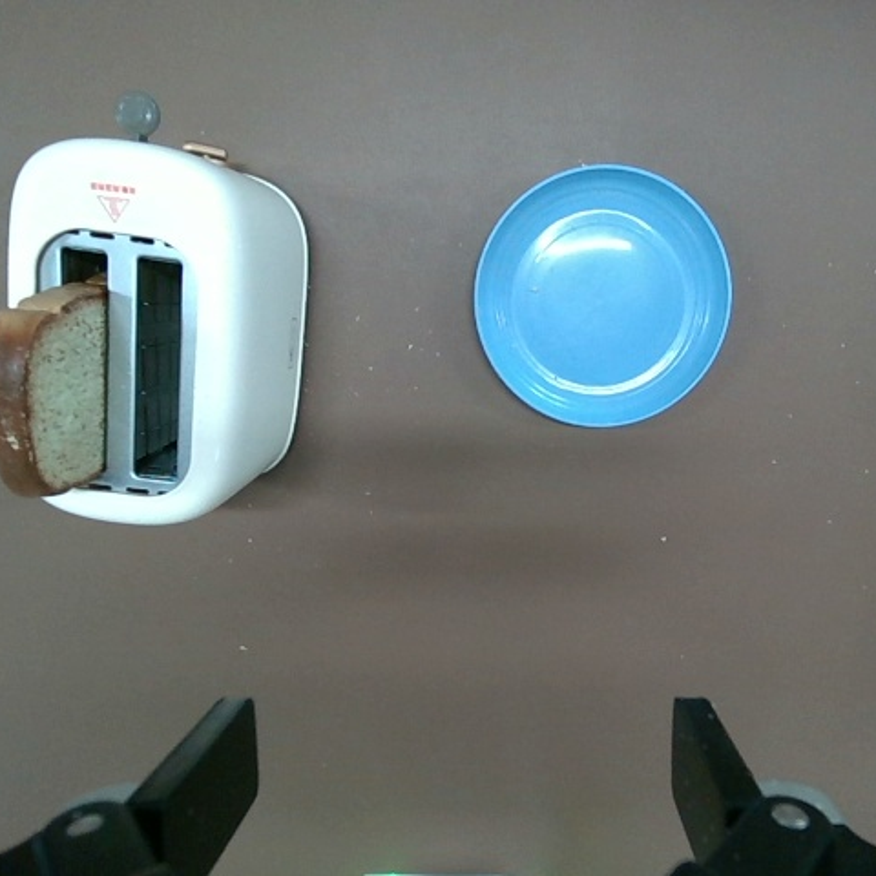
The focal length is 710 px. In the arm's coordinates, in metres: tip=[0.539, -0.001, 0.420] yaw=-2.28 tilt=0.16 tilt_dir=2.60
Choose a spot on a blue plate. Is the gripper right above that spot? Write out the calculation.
Blue plate: pixel (604, 281)
Where the gripper would land: (484, 393)
Gap right in the image ≈ 0.097 m
Gap up in the image ≈ 0.088 m
Image right, in the arm's axes = (cos(yaw), sin(yaw)) = (cos(-2.28), sin(-2.28)) = (-0.651, -0.759)
Image up, in the arm's axes = (-sin(yaw), cos(yaw)) = (0.759, -0.651)
Move = gap right × image right + gap up × image up = 0.097 × (-0.651, -0.759) + 0.088 × (0.759, -0.651) = (0.004, -0.131) m
Goal = tip + move = (0.539, -0.001) + (0.004, -0.131) = (0.543, -0.132) m
Length of the move = √(0.004² + (-0.131)²) = 0.131 m
Lined up (within 0.02 m)? 0.131 ≥ 0.02, so no
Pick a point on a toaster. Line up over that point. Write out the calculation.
Toaster: pixel (199, 245)
Where the gripper would land: (484, 393)
Gap right in the image ≈ -0.154 m
Gap up in the image ≈ 0.116 m
Image right, in the arm's axes = (cos(yaw), sin(yaw)) = (cos(-2.28), sin(-2.28)) = (-0.651, -0.759)
Image up, in the arm's axes = (-sin(yaw), cos(yaw)) = (0.759, -0.651)
Move = gap right × image right + gap up × image up = -0.154 × (-0.651, -0.759) + 0.116 × (0.759, -0.651) = (0.188, 0.041) m
Goal = tip + move = (0.539, -0.001) + (0.188, 0.041) = (0.727, 0.040) m
Length of the move = √(0.188² + 0.041²) = 0.192 m
Lined up already (within 0.02 m)? 0.192 ≥ 0.02, so no
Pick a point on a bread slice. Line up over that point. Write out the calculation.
Bread slice: pixel (44, 356)
Where the gripper would land: (484, 393)
Gap right in the image ≈ -0.212 m
Gap up in the image ≈ 0.063 m
Image right, in the arm's axes = (cos(yaw), sin(yaw)) = (cos(-2.28), sin(-2.28)) = (-0.651, -0.759)
Image up, in the arm's axes = (-sin(yaw), cos(yaw)) = (0.759, -0.651)
Move = gap right × image right + gap up × image up = -0.212 × (-0.651, -0.759) + 0.063 × (0.759, -0.651) = (0.186, 0.120) m
Goal = tip + move = (0.539, -0.001) + (0.186, 0.120) = (0.725, 0.119) m
Length of the move = √(0.186² + 0.120²) = 0.221 m
Lined up already (within 0.02 m)? 0.221 ≥ 0.02, so no
